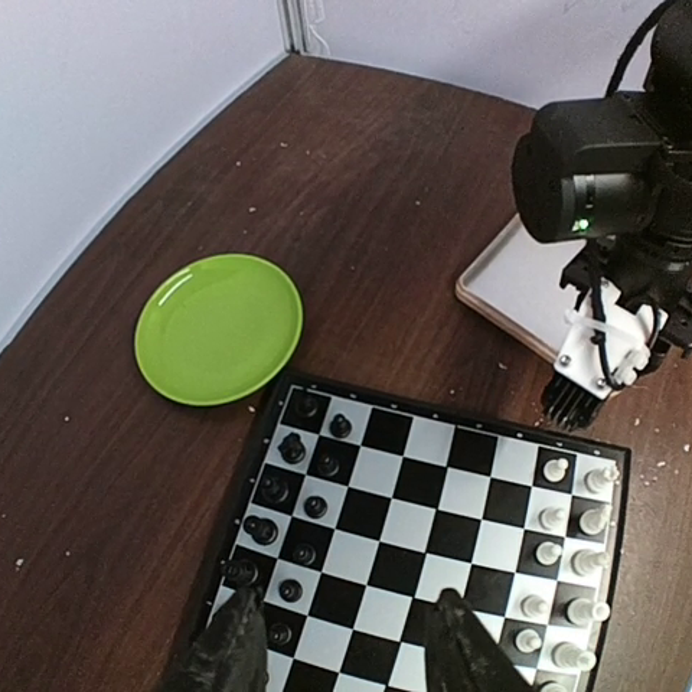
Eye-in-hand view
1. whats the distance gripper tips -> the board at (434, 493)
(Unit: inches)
9.6
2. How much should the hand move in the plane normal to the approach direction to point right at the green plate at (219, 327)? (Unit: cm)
11.0 left, 5.8 down
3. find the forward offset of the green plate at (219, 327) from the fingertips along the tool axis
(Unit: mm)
326
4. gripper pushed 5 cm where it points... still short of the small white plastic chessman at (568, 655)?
yes
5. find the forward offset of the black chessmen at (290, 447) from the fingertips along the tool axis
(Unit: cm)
22.1
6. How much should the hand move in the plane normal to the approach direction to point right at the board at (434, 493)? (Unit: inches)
2.5 right, 5.2 down
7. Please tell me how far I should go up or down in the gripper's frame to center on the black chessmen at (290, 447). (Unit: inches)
4.3 down
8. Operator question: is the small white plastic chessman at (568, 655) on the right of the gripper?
yes
